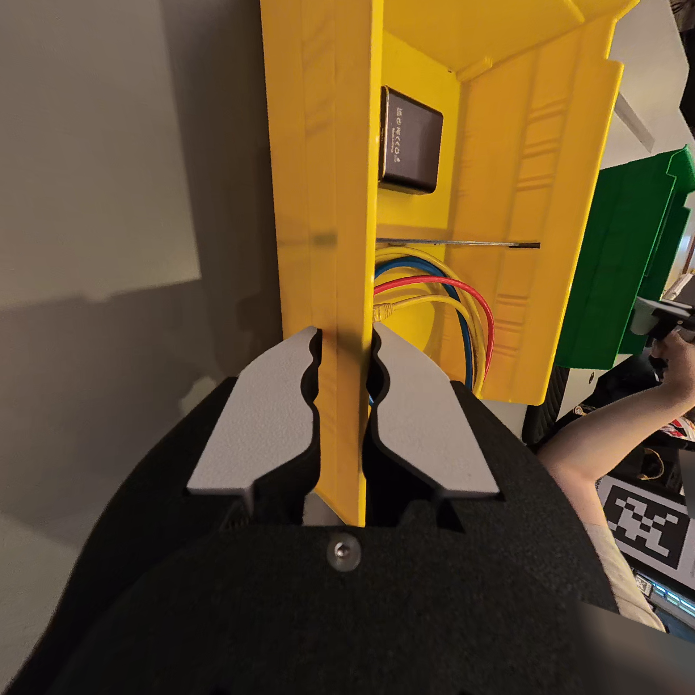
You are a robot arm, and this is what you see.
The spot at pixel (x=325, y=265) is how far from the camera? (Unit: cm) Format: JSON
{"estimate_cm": 13.1}
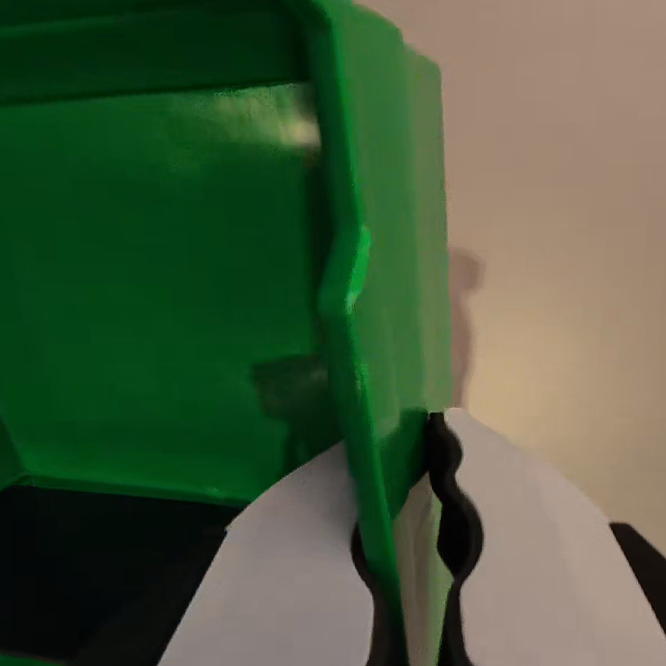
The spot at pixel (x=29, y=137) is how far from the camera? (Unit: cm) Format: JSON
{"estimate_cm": 20.1}
